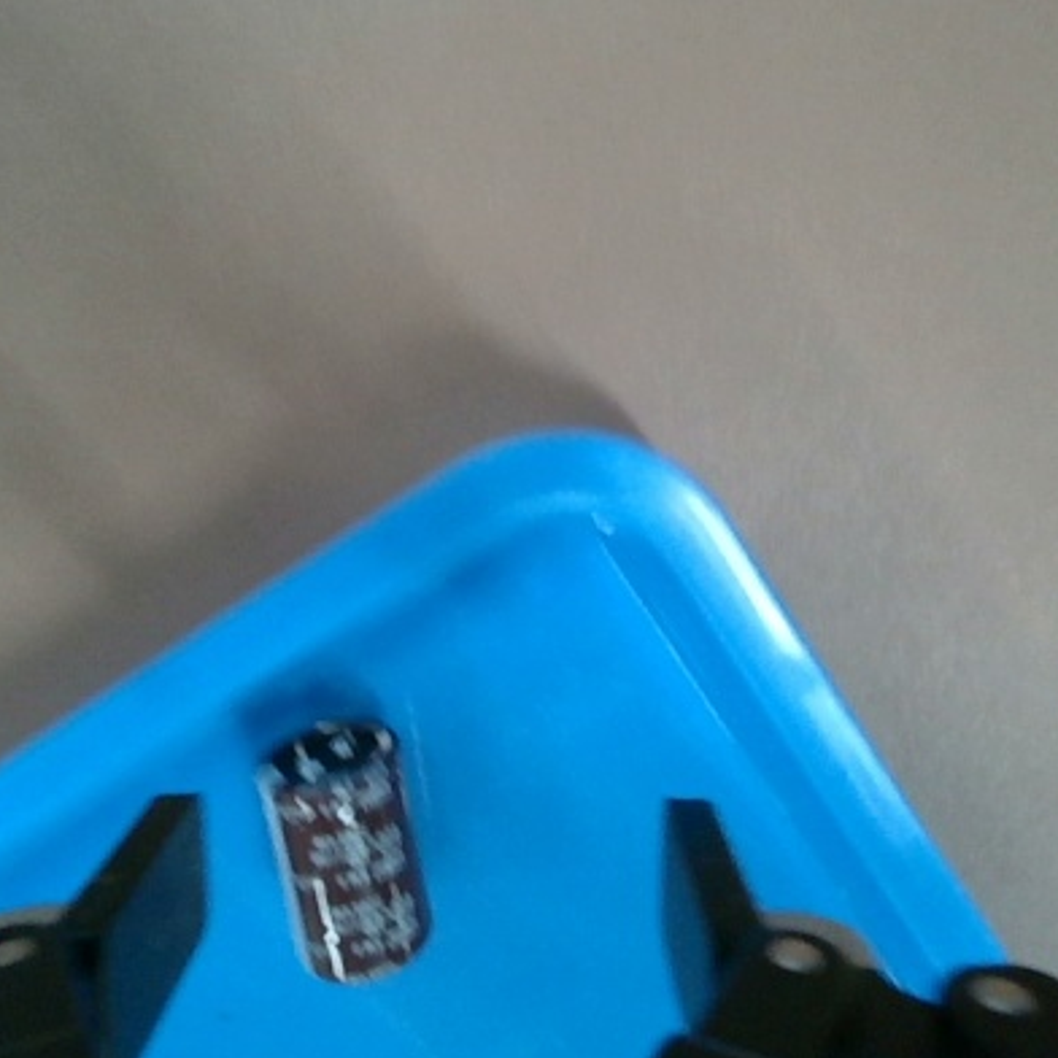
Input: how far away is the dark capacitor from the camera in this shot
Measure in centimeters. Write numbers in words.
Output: Twenty-one centimetres.
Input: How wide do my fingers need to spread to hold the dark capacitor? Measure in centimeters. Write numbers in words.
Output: Three centimetres.
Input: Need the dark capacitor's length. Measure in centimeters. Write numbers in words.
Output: Five centimetres.
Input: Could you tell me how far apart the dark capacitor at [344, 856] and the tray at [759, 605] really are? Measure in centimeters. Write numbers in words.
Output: Ten centimetres.
